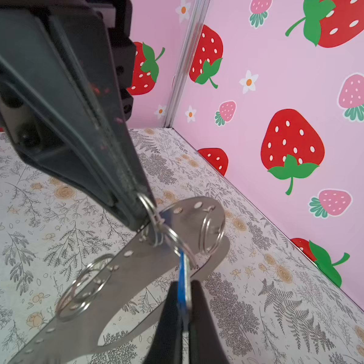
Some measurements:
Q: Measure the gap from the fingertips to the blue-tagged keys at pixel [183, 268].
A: 0.016 m
